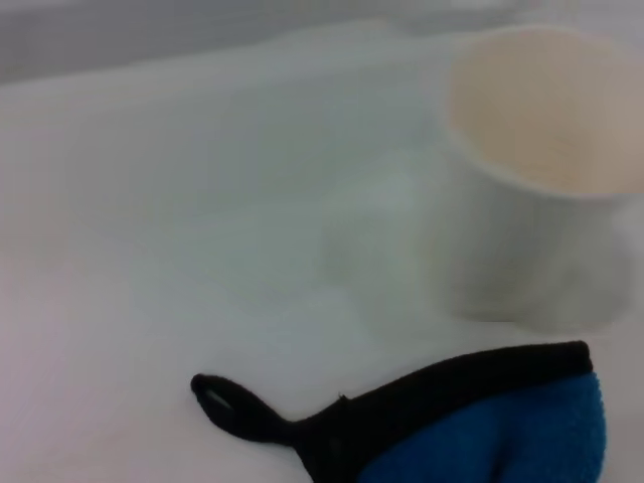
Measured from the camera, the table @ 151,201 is 25.1 cm away.
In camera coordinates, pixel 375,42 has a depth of 32.1 cm.
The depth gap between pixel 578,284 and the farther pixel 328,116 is 4.6 cm.
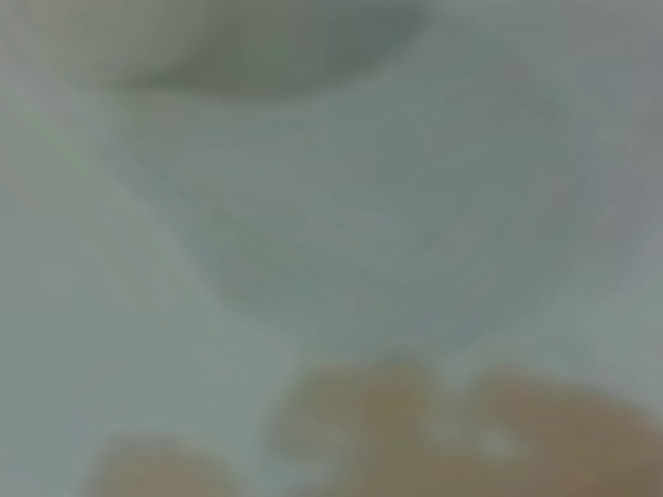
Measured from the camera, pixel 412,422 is 23.5 cm away.
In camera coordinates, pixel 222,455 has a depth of 22.7 cm.
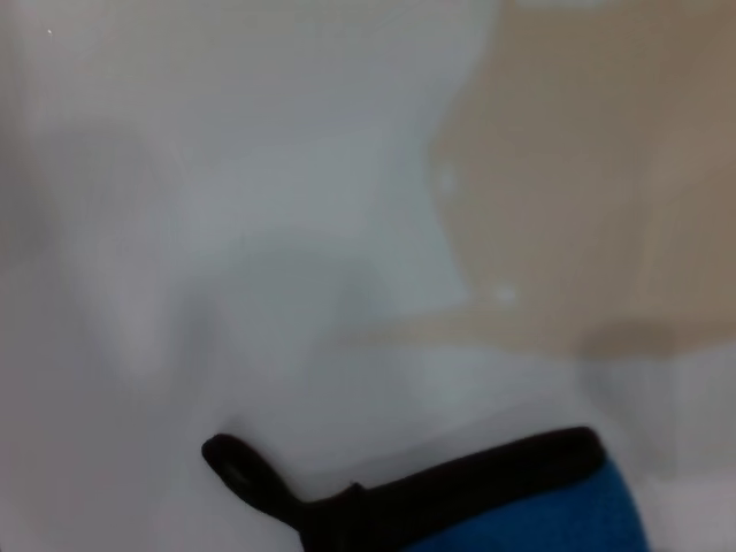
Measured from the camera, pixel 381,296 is 24.3 cm away.
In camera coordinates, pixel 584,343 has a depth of 24.1 cm.
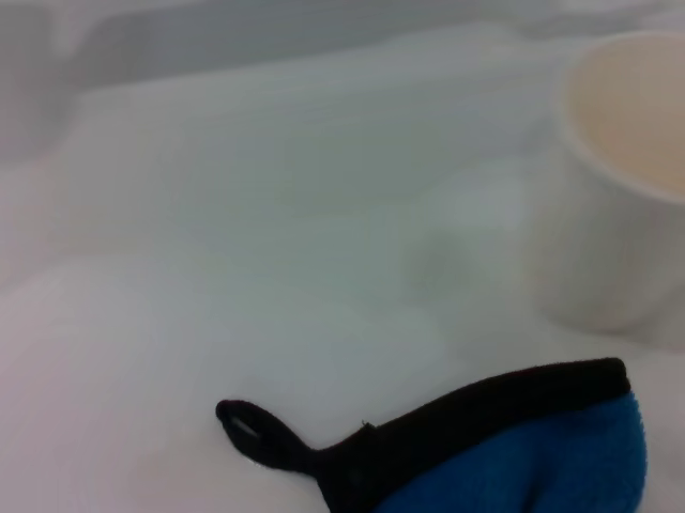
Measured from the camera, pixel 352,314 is 24.4 cm away.
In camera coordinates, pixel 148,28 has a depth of 34.2 cm.
